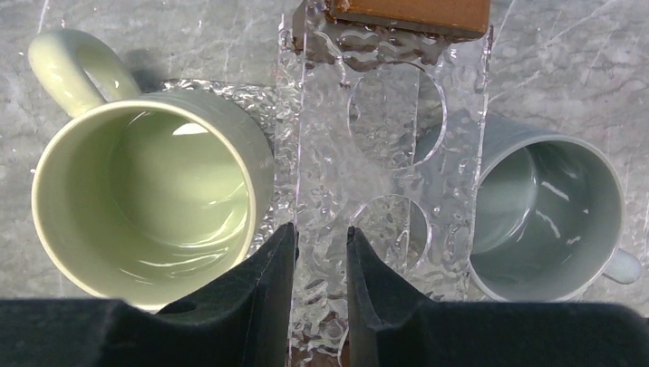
In the real scene, the grey mug at (546, 209) and the green mug at (148, 206) are separated by 25.8 cm, point to point.
Seen from the camera, the green mug at (148, 206) lies further off than the tray at (380, 178) by about 10.9 cm.
The distance between the camera and the grey mug at (546, 209) comes out to 25.2 cm.
